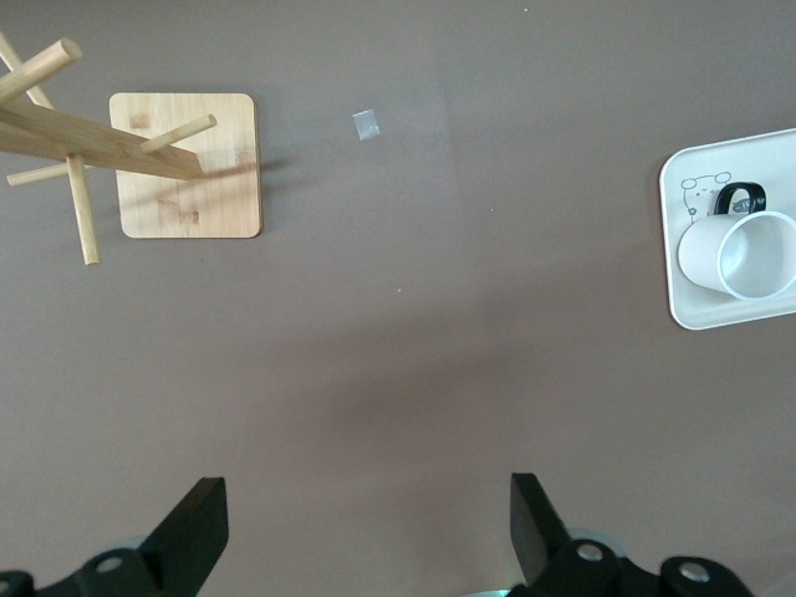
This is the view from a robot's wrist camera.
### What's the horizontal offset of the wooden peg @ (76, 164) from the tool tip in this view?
left 22.0 centimeters

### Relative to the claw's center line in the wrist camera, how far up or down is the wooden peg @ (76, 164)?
up 14.5 centimeters

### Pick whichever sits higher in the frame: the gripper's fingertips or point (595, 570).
the gripper's fingertips

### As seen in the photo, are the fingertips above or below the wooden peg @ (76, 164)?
below

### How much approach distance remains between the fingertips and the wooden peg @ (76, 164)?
18.6 centimeters

